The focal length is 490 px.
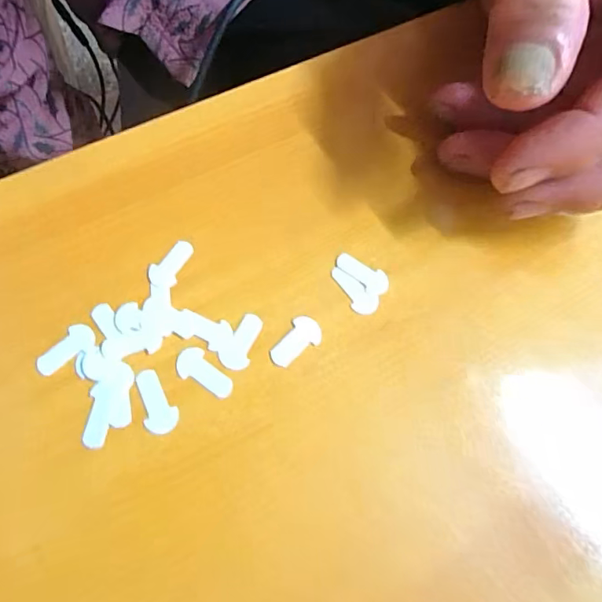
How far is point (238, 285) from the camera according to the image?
0.487ft

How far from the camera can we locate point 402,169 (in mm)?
175

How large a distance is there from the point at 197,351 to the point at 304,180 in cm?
6.9

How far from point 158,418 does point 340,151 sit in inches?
4.24

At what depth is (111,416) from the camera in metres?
0.128

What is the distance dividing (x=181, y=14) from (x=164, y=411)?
0.801 ft

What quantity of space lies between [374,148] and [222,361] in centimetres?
9.5

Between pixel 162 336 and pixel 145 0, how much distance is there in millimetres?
241

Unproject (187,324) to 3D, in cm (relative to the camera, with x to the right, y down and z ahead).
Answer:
(-3.4, 0.6, 14.0)

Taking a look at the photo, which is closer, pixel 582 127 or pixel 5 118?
pixel 582 127

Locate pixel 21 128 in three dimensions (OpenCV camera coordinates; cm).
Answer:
(-20.2, -12.3, 31.6)

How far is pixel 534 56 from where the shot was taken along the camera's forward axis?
0.129 meters

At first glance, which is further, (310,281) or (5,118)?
(5,118)

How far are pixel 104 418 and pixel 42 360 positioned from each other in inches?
0.93

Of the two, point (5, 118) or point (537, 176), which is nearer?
point (537, 176)

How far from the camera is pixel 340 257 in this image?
0.515 ft

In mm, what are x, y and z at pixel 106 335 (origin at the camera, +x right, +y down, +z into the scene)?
(-56, 10, 135)

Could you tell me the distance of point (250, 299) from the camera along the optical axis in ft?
0.484

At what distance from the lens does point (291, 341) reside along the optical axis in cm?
14.5

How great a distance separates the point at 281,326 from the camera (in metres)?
0.146

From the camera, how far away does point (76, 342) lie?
0.133 metres
